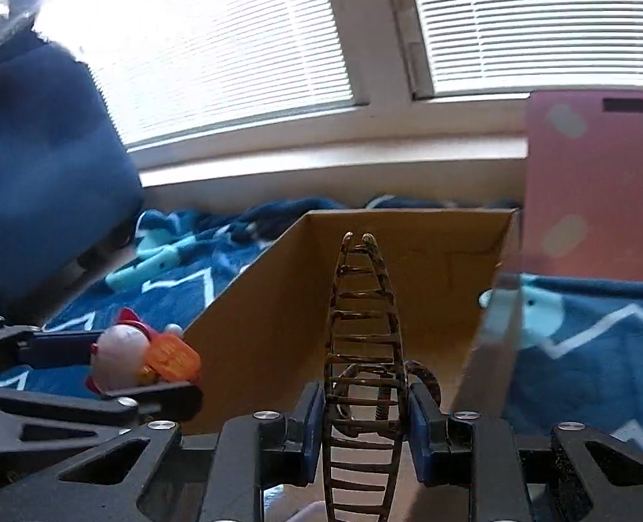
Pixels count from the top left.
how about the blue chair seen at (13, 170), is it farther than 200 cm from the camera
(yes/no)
No
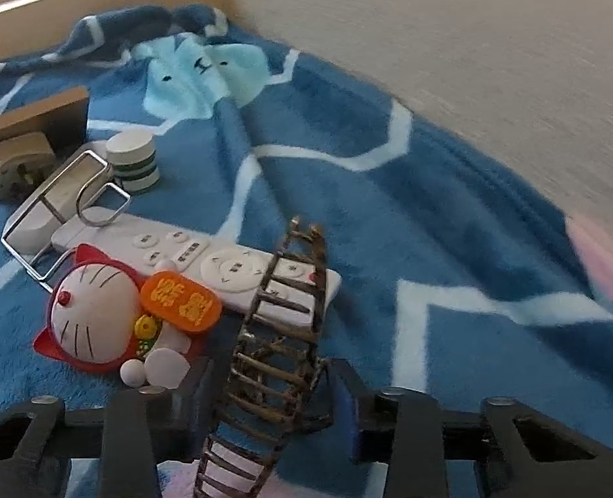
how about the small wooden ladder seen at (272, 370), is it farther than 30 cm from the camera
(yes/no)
No
